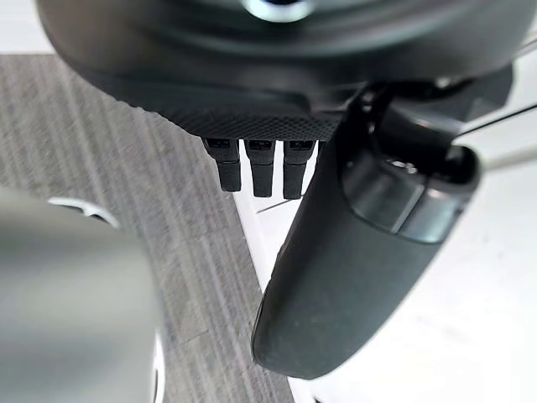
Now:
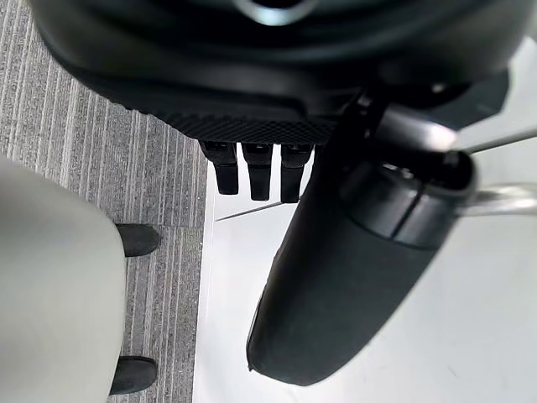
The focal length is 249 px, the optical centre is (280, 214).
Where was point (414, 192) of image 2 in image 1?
moved
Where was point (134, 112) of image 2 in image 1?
[144, 137]
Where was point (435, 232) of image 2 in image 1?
on the gripper
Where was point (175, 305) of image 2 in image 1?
[246, 296]
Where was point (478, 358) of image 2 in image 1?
out of view
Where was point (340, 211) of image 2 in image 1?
on the gripper
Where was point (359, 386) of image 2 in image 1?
[502, 282]
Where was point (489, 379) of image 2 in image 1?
out of view
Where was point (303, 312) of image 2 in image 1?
on the gripper
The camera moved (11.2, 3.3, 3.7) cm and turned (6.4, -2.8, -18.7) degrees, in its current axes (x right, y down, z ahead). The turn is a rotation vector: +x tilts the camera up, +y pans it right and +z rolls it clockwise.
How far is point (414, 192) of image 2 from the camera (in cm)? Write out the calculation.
Match in image 1: it moved, so can't triangulate
Depth by eye ≈ 4.3 cm
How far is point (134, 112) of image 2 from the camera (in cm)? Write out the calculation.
Match in image 1: (144, 137)
Lens distortion: small
With the camera's turn undone = (144, 137) rotated by (-6.4, 2.8, 18.7) degrees = (189, 133)
Shift in x = 189 - 134 = 55 px
Pixels from centre = 189 - 280 = -91 px
Depth = (focal length * move right - pixels from centre * move ahead) / shift = (249 * 11.2 - (-91) * 3.7) / 55 = (2788.8 - (-336.7)) / 55 = 3125.5 / 55 = 56.8 cm
